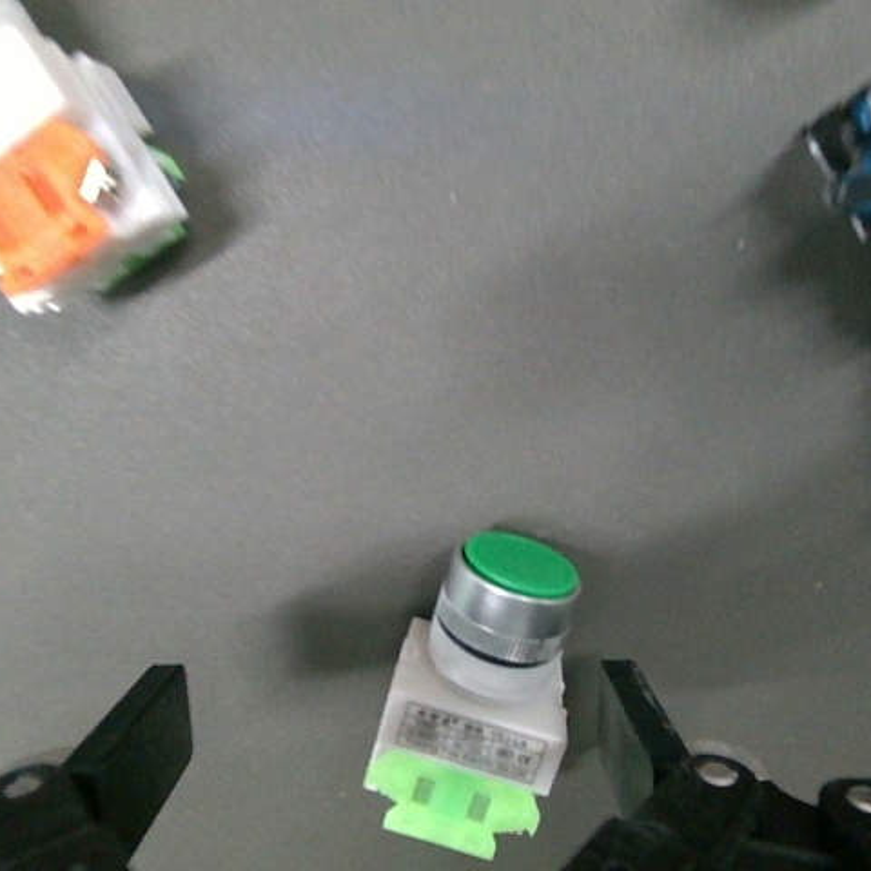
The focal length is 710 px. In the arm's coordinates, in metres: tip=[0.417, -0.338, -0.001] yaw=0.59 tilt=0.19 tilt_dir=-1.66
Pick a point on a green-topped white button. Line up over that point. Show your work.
Green-topped white button: pixel (481, 697)
Spot straight below the gripper: (397, 709)
Error right in the image ~ 0.021 m
Error up in the image ~ 0.017 m
Image right, in the arm's axes = (cos(yaw), sin(yaw)) = (cos(0.59), sin(0.59)) = (0.831, 0.556)
Image up, in the arm's axes = (-sin(yaw), cos(yaw)) = (-0.556, 0.831)
Move = error right * image right + error up * image up = 0.021 * (0.831, 0.556) + 0.017 * (-0.556, 0.831) = (0.008, 0.026) m
Goal = tip + move = (0.417, -0.338) + (0.008, 0.026) = (0.425, -0.312) m
Length of the move = sqrt(0.008**2 + 0.026**2) = 0.027 m
Already lined up (within 0.02 m)? 0.027 >= 0.02, so no
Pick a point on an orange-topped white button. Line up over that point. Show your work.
Orange-topped white button: pixel (28, 173)
Spot straight below the gripper: (397, 709)
Error right in the image ~ -0.057 m
Error up in the image ~ 0.118 m
Image right, in the arm's axes = (cos(yaw), sin(yaw)) = (cos(0.59), sin(0.59)) = (0.831, 0.556)
Image up, in the arm's axes = (-sin(yaw), cos(yaw)) = (-0.556, 0.831)
Move = error right * image right + error up * image up = -0.057 * (0.831, 0.556) + 0.118 * (-0.556, 0.831) = (-0.113, 0.066) m
Goal = tip + move = (0.417, -0.338) + (-0.113, 0.066) = (0.304, -0.272) m
Length of the move = sqrt((-0.113)**2 + 0.066**2) = 0.131 m
Already lined up (within 0.02 m)? 0.131 >= 0.02, so no
